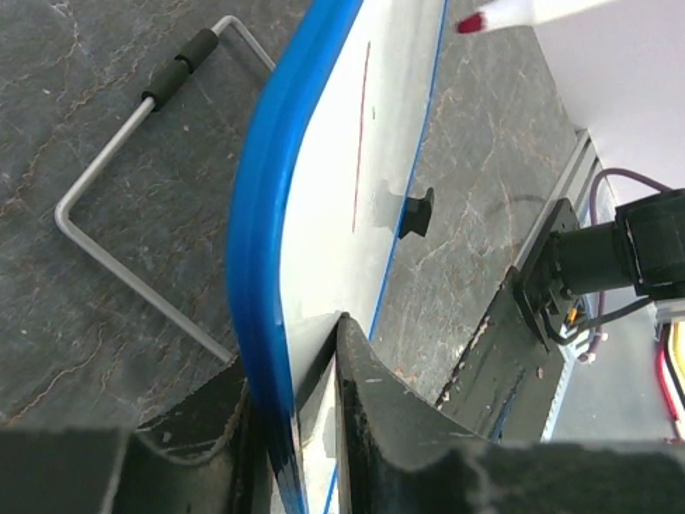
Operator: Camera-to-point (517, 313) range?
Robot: Roughly 47.5 centimetres.
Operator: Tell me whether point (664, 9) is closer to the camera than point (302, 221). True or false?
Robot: False.
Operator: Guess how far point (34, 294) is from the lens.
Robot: Roughly 18.6 centimetres.
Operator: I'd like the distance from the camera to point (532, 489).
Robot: Roughly 3.3 centimetres.
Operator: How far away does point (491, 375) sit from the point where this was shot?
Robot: Roughly 42.0 centimetres.
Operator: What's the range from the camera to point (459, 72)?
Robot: Roughly 49.7 centimetres.
